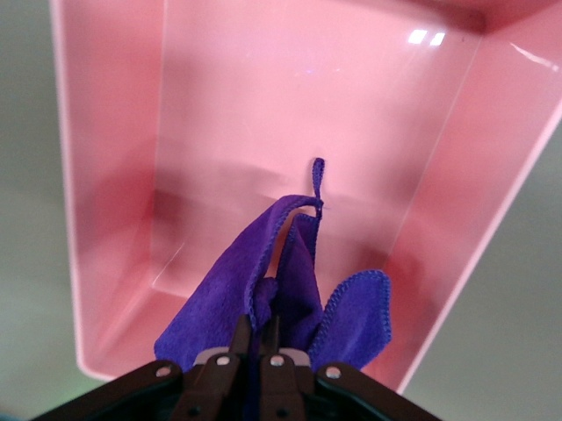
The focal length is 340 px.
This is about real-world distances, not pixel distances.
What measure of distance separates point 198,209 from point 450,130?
21.4 centimetres

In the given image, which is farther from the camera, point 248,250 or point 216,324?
point 248,250

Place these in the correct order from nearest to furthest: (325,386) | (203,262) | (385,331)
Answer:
1. (325,386)
2. (385,331)
3. (203,262)

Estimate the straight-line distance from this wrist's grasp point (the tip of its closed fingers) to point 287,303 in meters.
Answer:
0.024

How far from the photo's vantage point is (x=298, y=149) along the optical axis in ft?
0.898

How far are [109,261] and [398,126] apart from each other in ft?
0.805

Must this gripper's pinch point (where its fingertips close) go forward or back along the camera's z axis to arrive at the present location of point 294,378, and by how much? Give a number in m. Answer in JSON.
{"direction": "back", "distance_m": 0.056}

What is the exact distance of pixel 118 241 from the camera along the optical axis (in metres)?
0.264

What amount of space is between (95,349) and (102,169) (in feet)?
0.494

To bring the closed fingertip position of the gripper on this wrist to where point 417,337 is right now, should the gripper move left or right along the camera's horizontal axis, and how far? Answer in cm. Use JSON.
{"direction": "right", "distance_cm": 10.4}

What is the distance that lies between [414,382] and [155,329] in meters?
0.285

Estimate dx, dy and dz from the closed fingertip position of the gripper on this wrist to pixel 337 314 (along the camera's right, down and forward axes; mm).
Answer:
(40, -5, 18)

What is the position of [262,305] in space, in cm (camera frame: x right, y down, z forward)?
(-0.9, 4.2, 15.1)

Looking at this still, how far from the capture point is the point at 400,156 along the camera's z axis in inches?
10.67

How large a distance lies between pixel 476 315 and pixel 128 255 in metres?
0.330

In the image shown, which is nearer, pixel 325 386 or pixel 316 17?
pixel 325 386

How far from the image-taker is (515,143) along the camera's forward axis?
17.9 cm

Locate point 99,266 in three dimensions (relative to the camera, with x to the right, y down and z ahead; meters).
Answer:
(-0.134, 0.040, 0.247)

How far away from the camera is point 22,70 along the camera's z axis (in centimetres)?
26.8

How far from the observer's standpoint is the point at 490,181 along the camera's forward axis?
0.635ft

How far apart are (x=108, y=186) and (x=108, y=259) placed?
2.39 inches

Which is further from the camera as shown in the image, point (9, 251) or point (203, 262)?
point (9, 251)

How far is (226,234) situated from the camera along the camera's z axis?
0.311m

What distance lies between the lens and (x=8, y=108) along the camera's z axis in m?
0.282

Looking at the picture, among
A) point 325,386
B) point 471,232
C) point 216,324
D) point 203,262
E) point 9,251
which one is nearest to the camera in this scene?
point 325,386

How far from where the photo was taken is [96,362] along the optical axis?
0.268m

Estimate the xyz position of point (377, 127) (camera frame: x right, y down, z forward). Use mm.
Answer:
(73, -65, 263)
